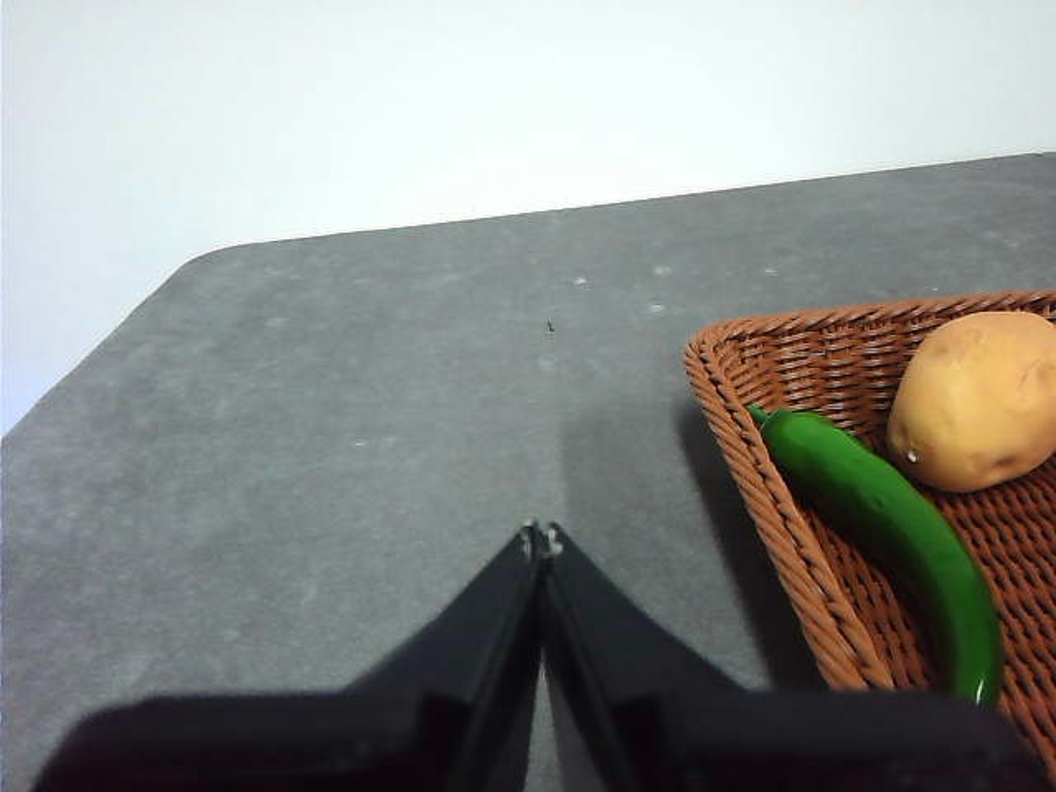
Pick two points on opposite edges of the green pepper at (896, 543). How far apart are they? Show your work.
True size ≈ 12.6 cm
Opposite edges: (800, 411), (1001, 685)
Apparent size = √((1001 − 800)² + (685 − 411)²) = 340 px
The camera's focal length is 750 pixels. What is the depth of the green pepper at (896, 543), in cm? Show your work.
Depth = focal length × true size / apparent size = 750 × 12.6 / 340 = 27.8 cm
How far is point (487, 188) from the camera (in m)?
0.741
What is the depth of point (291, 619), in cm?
30.3
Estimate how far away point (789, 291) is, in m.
0.532
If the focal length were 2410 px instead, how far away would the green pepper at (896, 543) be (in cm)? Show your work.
Depth = focal length × true size / apparent size = 2410 × 12.6 / 340 = 89.3 cm
